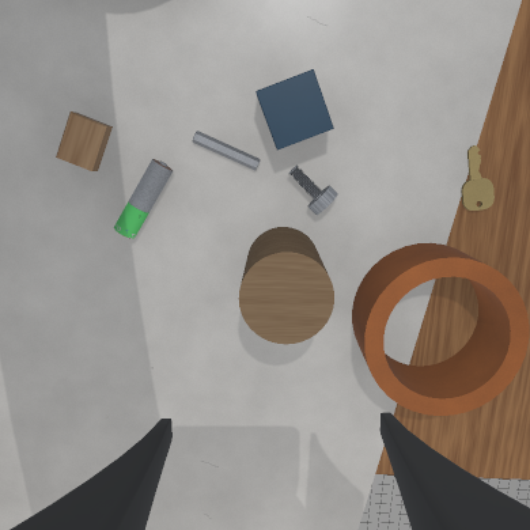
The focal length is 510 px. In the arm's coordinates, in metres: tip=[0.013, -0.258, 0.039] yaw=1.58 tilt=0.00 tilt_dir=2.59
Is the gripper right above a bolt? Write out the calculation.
Bolt: pixel (314, 192)
Spot straight below the gripper: (274, 312)
Offset right in the picture ≈ 0.026 m
Offset up in the picture ≈ 0.054 m
Picture right, in the arm's axes = (cos(yaw), sin(yaw)) = (cos(1.58), sin(1.58)) = (-0.009, 1.000)
Picture up, in the arm's axes = (-sin(yaw), cos(yaw)) = (-1.000, -0.009)
Move = offset right × picture right + offset up × picture up = 0.026 × (-0.009, 1.000) + 0.054 × (-1.000, -0.009) = (-0.054, 0.026) m
Target = tip + move = (0.013, -0.258) + (-0.054, 0.026) = (-0.041, -0.232) m
Length of the move = √((-0.054)² + 0.026²) = 0.060 m
Lined up (within 0.02 m)? 0.060 ≥ 0.02, so no
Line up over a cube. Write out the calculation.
Cube: pixel (295, 109)
Spot straight below the gripper: (274, 312)
Offset right in the picture ≈ 0.014 m
Offset up in the picture ≈ 0.102 m
Picture right, in the arm's axes = (cos(yaw), sin(yaw)) = (cos(1.58), sin(1.58)) = (-0.009, 1.000)
Picture up, in the arm's axes = (-sin(yaw), cos(yaw)) = (-1.000, -0.009)
Move = offset right × picture right + offset up × picture up = 0.014 × (-0.009, 1.000) + 0.102 × (-1.000, -0.009) = (-0.102, 0.013) m
Target = tip + move = (0.013, -0.258) + (-0.102, 0.013) = (-0.089, -0.245) m
Length of the move = √((-0.102)² + 0.013²) = 0.103 m
Lined up to begin with (within 0.02 m)? 0.103 ≥ 0.02, so no
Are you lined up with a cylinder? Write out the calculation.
Cylinder: pixel (286, 287)
Spot straight below the gripper: (274, 312)
Offset right in the picture ≈ 0.006 m
Offset up in the picture ≈ 0.013 m
Picture right, in the arm's axes = (cos(yaw), sin(yaw)) = (cos(1.58), sin(1.58)) = (-0.009, 1.000)
Picture up, in the arm's axes = (-sin(yaw), cos(yaw)) = (-1.000, -0.009)
Move = offset right × picture right + offset up × picture up = 0.006 × (-0.009, 1.000) + 0.013 × (-1.000, -0.009) = (-0.013, 0.006) m
Target = tip + move = (0.013, -0.258) + (-0.013, 0.006) = (0.000, -0.252) m
Length of the move = √((-0.013)² + 0.006²) = 0.014 m
Lined up (within 0.02 m)? 0.014 < 0.02, so yes
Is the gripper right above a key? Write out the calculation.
Key: pixel (476, 185)
Spot straight below the gripper: (274, 312)
Offset right in the picture ≈ 0.132 m
Offset up in the picture ≈ 0.056 m
Picture right, in the arm's axes = (cos(yaw), sin(yaw)) = (cos(1.58), sin(1.58)) = (-0.009, 1.000)
Picture up, in the arm's axes = (-sin(yaw), cos(yaw)) = (-1.000, -0.009)
Move = offset right × picture right + offset up × picture up = 0.132 × (-0.009, 1.000) + 0.056 × (-1.000, -0.009) = (-0.057, 0.131) m
Target = tip + move = (0.013, -0.258) + (-0.057, 0.131) = (-0.044, -0.127) m
Length of the move = √((-0.057)² + 0.131²) = 0.143 m
Lined up (within 0.02 m)? 0.143 ≥ 0.02, so no
